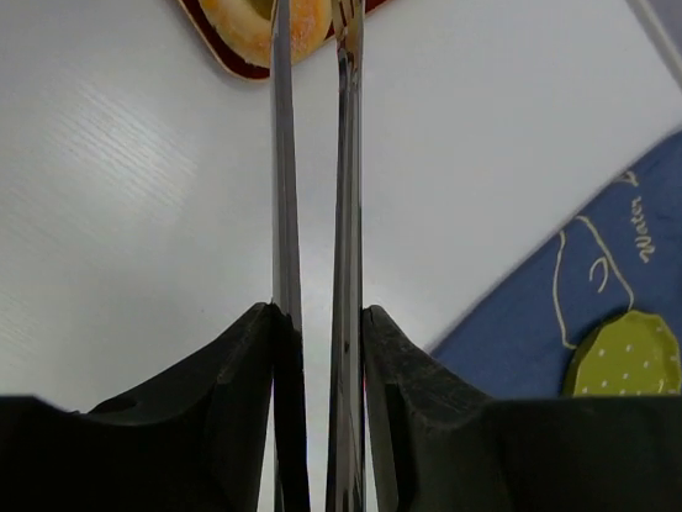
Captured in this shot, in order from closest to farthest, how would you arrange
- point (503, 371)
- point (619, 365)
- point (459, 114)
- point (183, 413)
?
point (183, 413) → point (459, 114) → point (503, 371) → point (619, 365)

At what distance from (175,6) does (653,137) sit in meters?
0.542

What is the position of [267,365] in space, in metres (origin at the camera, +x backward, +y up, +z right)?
(-0.106, -0.024, -0.016)

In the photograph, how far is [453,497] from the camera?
37 millimetres

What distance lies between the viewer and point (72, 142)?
1.059 feet

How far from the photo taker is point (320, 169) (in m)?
0.398

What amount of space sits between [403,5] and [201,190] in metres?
0.241

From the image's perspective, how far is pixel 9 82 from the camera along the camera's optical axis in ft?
1.002

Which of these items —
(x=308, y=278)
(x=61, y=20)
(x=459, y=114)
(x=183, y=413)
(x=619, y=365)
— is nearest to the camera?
(x=183, y=413)

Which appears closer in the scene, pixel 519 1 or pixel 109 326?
pixel 109 326

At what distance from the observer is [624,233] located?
559 millimetres

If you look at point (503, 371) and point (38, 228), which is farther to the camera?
point (503, 371)

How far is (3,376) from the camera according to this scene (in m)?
0.319

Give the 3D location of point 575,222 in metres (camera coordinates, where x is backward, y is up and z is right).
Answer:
(-0.523, 0.036, 0.255)

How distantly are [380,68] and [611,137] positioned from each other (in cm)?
30.0

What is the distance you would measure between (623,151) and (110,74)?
533 millimetres

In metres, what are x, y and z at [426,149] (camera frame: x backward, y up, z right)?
(-0.440, 0.097, 0.078)

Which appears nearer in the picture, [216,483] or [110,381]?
[216,483]

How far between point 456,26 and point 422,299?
0.255 metres

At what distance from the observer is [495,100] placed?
469 mm

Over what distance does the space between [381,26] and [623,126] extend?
12.71 inches

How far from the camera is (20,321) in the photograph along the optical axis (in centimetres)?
32.0

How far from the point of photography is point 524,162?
490 mm
